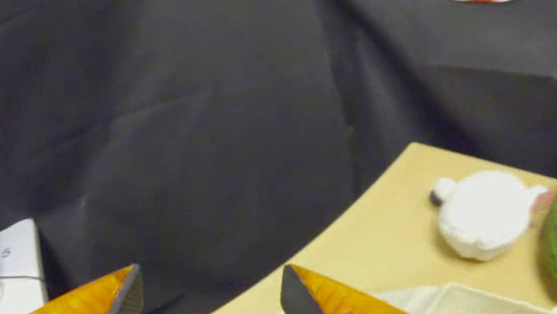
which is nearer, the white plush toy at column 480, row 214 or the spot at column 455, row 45 the white plush toy at column 480, row 214
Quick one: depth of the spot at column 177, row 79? approx. 74.6 cm
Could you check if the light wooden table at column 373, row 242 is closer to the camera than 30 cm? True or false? false
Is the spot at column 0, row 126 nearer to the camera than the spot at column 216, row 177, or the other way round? the spot at column 0, row 126
